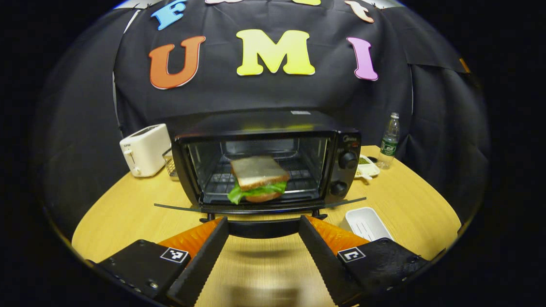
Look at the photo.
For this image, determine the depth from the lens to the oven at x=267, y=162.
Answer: Its depth is about 326 millimeters.
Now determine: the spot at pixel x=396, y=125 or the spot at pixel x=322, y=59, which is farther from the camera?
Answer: Looks like the spot at pixel x=322, y=59.
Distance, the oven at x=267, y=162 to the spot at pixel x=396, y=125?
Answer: Around 413 millimeters.
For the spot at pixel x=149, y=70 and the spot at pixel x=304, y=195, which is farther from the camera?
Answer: The farther one is the spot at pixel x=149, y=70.
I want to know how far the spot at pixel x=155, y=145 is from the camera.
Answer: Around 424 millimeters.
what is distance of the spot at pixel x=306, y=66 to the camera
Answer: Roughly 554 millimeters.
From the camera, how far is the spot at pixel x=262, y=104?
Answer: The camera is 599 millimeters from the spot at pixel x=262, y=104.
